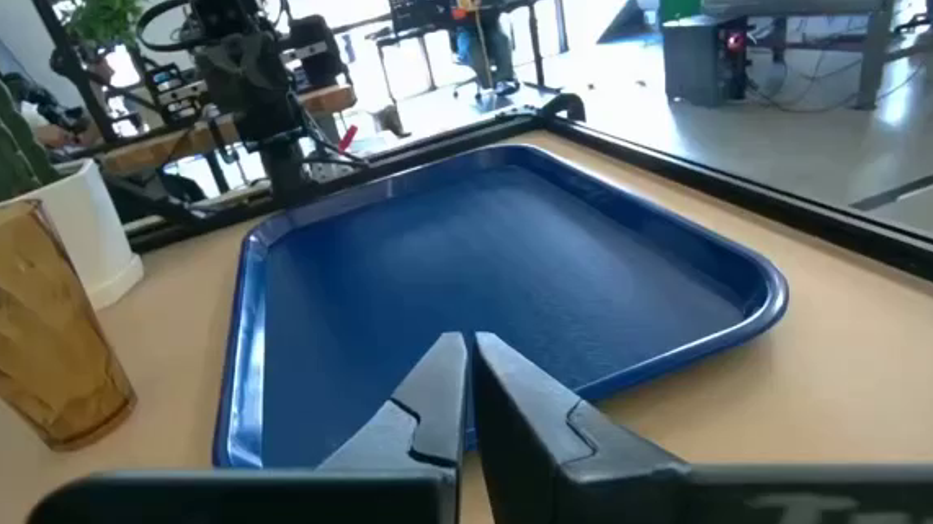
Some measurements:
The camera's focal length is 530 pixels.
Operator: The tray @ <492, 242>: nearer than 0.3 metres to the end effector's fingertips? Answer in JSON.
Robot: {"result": false}
